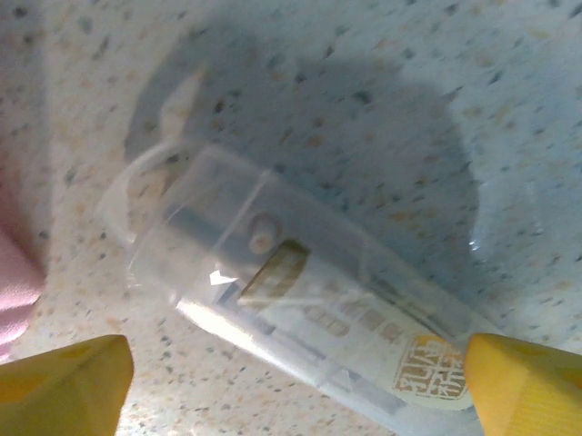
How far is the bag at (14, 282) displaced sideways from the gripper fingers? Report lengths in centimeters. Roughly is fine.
8 cm left
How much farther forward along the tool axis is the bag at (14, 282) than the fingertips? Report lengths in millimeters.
17 mm
